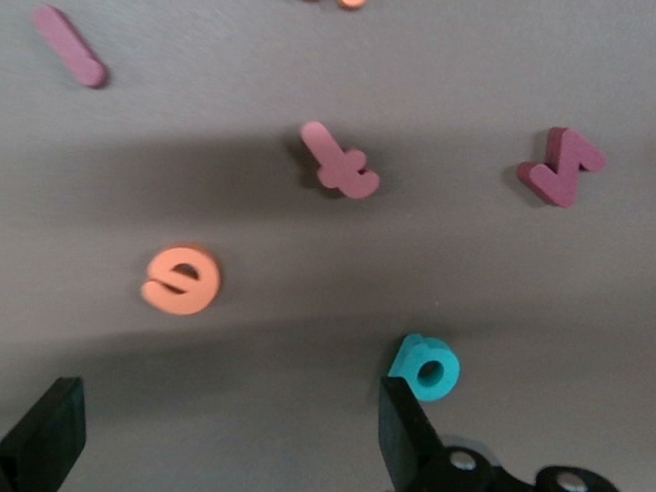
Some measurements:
<question>how far away is the dark red letter at (561,165) from the camera in this shot
Use a full sentence.</question>
<answer>Along the camera's viewing axis, the dark red letter at (561,165) is 0.179 metres out.</answer>
<question>how much to nudge the hand left or right for the dark red letter at (561,165)
Use a full sentence.</question>
<answer>Taken left-right from the claw, the dark red letter at (561,165) is located 0.118 metres right.</answer>
<question>Looking at the wrist feed, should the fingers be moved up or down to point at the dark red letter at (561,165)? Use a full sentence.</question>
<answer>In this camera frame, the fingers aim at the dark red letter at (561,165) once they move up.</answer>
